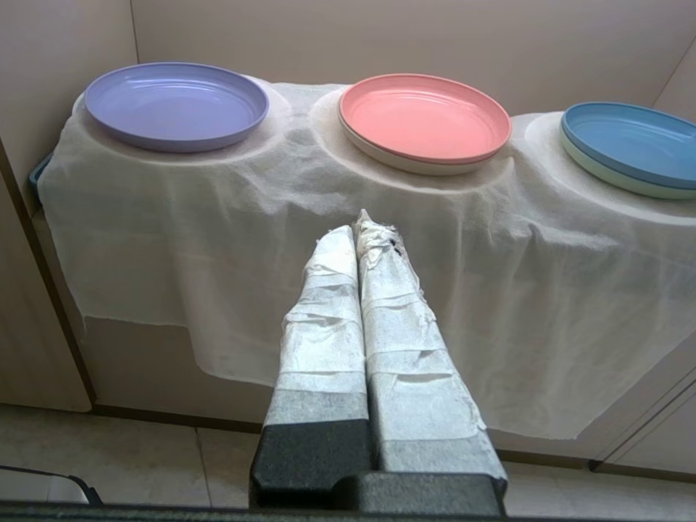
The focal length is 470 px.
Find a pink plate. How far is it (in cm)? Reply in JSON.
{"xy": [424, 117], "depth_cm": 56.7}
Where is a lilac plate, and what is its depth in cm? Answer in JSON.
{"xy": [177, 106], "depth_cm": 54.5}
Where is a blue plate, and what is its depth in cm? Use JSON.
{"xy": [652, 143], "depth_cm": 58.4}
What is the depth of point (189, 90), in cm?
57.9
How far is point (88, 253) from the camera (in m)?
0.506
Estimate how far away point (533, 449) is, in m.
0.775
